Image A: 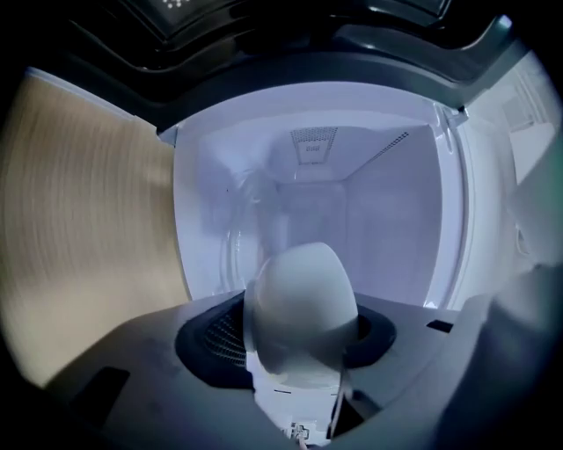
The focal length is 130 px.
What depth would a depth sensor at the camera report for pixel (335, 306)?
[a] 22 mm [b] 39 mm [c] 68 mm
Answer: c
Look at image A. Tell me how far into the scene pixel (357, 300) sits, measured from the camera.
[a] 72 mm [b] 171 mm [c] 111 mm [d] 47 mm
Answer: a
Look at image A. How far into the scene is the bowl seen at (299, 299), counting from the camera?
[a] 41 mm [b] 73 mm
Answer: b
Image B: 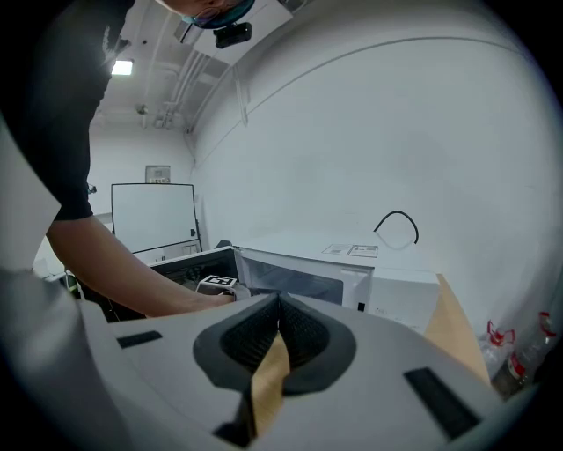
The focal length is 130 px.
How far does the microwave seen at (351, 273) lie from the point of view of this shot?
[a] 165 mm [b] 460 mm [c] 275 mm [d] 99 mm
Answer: a
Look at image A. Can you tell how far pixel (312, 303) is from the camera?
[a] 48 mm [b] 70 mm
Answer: b
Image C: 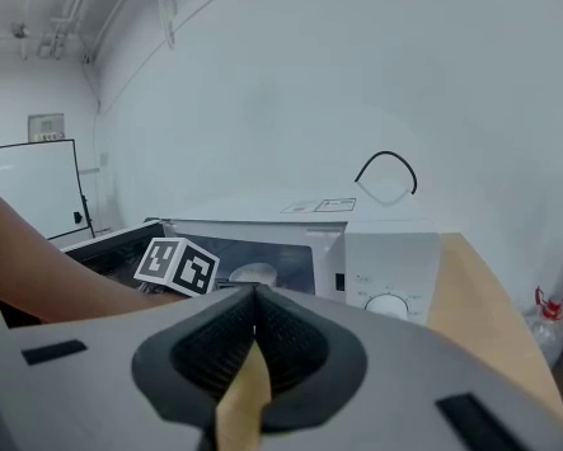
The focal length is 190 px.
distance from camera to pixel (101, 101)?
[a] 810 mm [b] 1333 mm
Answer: b
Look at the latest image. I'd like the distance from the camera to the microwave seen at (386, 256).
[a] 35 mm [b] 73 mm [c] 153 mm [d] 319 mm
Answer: c
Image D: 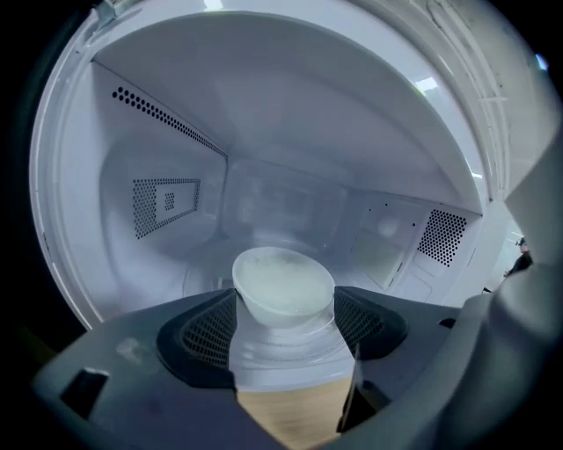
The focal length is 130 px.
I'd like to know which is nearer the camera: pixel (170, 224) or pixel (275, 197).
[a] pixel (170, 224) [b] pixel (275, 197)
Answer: a
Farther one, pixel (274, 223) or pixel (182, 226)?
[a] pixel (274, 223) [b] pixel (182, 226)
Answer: a
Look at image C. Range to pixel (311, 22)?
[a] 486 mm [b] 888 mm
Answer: a
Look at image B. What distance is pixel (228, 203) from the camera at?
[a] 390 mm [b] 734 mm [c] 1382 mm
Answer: c
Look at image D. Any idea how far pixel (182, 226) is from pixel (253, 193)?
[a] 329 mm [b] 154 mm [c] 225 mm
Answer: b
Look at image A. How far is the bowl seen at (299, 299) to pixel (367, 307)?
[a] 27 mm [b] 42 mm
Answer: b
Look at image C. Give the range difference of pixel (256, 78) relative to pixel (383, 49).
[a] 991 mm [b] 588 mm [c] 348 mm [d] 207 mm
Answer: d
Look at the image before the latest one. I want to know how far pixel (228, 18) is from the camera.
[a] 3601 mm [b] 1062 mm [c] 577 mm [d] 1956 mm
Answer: c
